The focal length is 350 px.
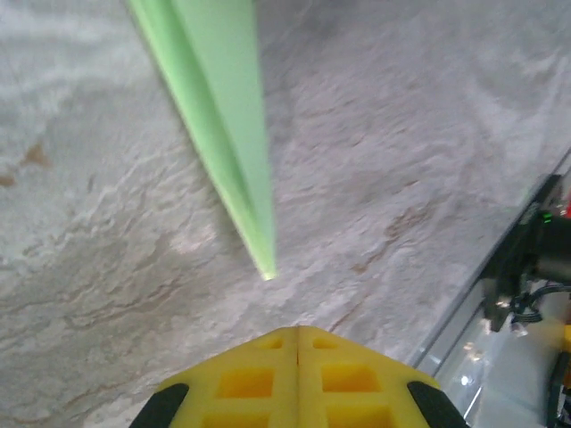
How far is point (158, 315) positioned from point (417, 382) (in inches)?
2.69

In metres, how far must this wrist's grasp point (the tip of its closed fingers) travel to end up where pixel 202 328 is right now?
0.031

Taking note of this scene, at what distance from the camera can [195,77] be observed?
0.302ft

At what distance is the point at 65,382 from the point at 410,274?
0.537ft

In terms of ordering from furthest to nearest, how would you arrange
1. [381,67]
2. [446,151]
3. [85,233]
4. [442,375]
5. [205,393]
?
[442,375], [446,151], [381,67], [85,233], [205,393]

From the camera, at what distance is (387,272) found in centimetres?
17.6

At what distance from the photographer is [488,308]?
29.3 centimetres

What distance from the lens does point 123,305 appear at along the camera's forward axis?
0.090m

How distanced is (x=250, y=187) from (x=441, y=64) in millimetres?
135

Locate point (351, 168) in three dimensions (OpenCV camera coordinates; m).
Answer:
(0.025, -0.019, 0.144)

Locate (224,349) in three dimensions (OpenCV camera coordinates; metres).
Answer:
(-0.021, 0.044, 0.114)

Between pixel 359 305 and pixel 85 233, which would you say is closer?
pixel 85 233

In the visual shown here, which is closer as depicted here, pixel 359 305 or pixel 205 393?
pixel 205 393

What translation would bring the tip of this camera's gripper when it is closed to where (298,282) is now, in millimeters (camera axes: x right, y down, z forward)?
(2, -9, 40)

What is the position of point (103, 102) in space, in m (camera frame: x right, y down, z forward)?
(-0.043, -0.026, 0.079)

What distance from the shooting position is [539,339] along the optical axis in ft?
1.575

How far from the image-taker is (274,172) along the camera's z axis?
0.383 ft

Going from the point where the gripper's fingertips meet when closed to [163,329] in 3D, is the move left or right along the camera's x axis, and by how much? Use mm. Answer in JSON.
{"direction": "left", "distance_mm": 37}

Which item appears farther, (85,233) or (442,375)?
(442,375)

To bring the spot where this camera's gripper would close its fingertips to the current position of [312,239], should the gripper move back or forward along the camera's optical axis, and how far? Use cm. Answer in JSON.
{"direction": "forward", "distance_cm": 4.1}

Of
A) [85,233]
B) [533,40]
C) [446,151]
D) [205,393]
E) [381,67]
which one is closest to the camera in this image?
[205,393]

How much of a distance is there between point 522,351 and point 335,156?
16.92 inches

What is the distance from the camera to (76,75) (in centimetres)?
7.5

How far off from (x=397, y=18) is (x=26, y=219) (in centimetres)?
15.3

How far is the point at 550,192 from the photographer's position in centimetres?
36.0

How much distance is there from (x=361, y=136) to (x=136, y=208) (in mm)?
94

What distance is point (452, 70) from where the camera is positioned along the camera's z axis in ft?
0.624
